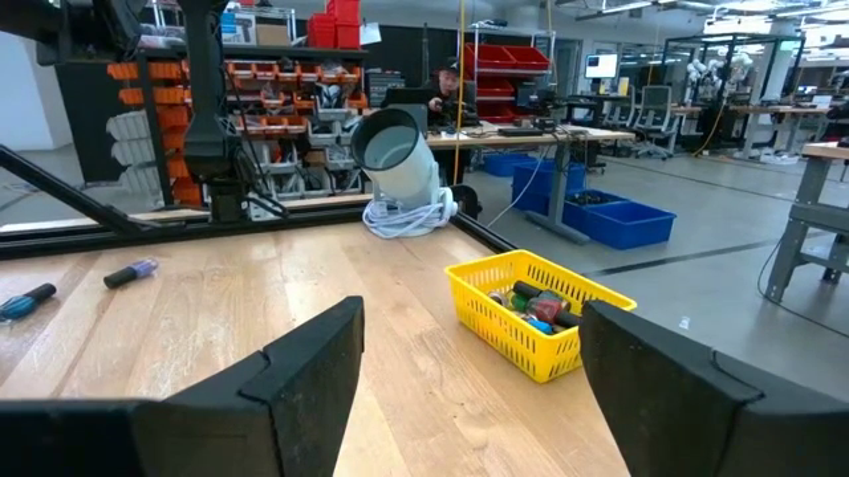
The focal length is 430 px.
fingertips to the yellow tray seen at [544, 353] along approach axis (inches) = 7.6
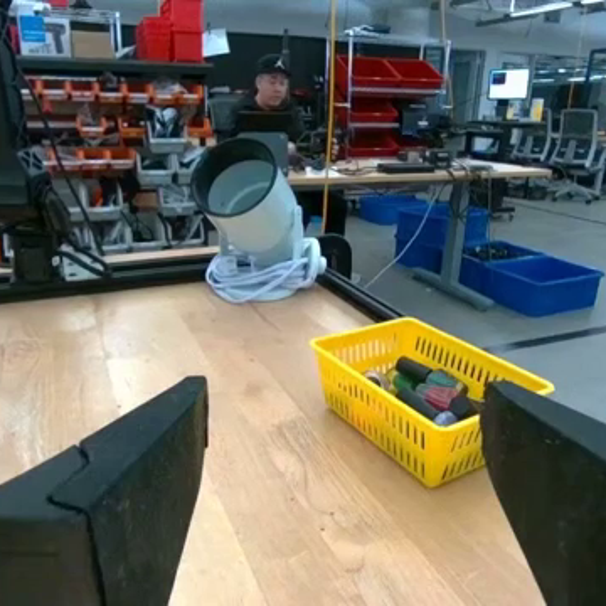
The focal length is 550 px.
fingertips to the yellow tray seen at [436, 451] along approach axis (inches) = 7.6
